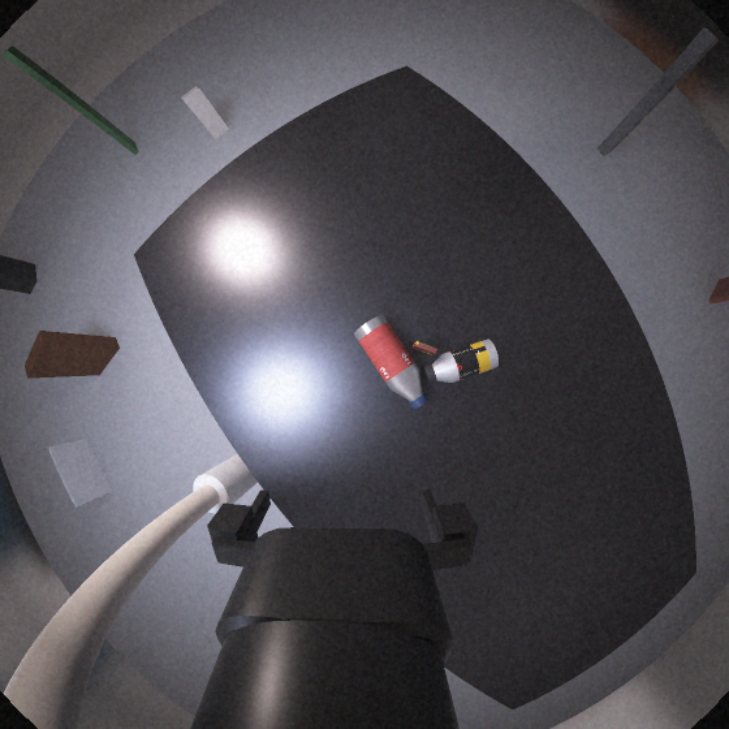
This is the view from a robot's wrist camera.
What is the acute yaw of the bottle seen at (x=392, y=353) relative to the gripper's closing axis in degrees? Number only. 57
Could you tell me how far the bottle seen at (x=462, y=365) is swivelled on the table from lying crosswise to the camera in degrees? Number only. 18
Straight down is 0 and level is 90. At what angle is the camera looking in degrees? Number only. 5
